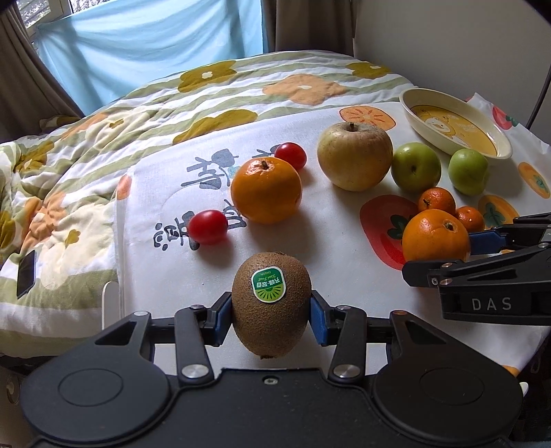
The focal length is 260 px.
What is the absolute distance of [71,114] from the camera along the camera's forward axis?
3.355ft

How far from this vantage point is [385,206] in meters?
0.227

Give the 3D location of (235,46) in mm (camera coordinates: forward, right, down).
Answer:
(1205, -215, -1149)

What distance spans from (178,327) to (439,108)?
0.494 m

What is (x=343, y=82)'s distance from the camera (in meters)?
0.814

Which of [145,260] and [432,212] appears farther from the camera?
[145,260]

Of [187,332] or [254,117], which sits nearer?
[187,332]

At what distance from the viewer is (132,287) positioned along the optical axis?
19.6cm

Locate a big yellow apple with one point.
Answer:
(354, 160)

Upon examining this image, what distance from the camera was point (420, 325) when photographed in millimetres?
83

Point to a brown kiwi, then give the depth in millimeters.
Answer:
(271, 303), 126 millimeters

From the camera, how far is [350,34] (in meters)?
1.099

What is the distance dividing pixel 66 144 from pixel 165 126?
1.502ft

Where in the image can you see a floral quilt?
(69, 155)

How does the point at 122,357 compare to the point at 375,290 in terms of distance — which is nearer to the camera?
the point at 122,357

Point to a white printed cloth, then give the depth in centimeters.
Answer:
(337, 221), 22.2 centimeters

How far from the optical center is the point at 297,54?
986 millimetres

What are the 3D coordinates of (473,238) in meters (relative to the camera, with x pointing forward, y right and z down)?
(0.154, 0.158, 0.000)

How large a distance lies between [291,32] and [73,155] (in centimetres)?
126.5

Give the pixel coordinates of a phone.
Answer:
[26,274]

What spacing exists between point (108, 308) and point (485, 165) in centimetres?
37.8

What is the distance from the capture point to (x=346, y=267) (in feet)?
0.642
